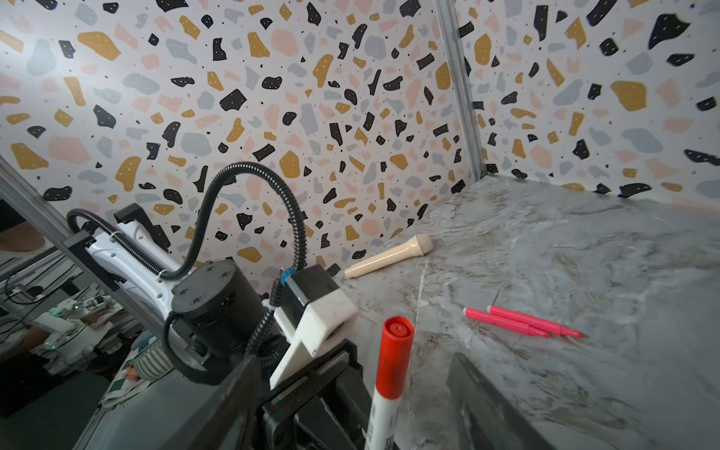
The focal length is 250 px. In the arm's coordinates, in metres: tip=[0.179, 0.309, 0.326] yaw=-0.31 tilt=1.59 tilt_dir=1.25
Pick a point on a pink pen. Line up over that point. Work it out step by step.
Pink pen: pixel (556, 329)
Where the gripper would land: below the image
Offset right in the image ≈ 0.190 m
Offset up in the image ≈ 0.201 m
Image right, in the arm's axes = (cos(yaw), sin(yaw)) = (cos(-0.31), sin(-0.31)) = (0.952, -0.305)
Image up, in the arm's axes = (-sin(yaw), cos(yaw)) = (0.305, 0.952)
Move = offset right · image right + offset up · image up = 0.190 · (0.952, -0.305) + 0.201 · (0.305, 0.952) = (0.242, 0.133) m
Target = tip + move = (0.179, 0.309) + (0.242, 0.133) = (0.421, 0.442) m
Distance to move = √(0.242² + 0.133²) = 0.276 m
Lined up before the move (within 0.02 m)? 0.276 ≥ 0.02, so no
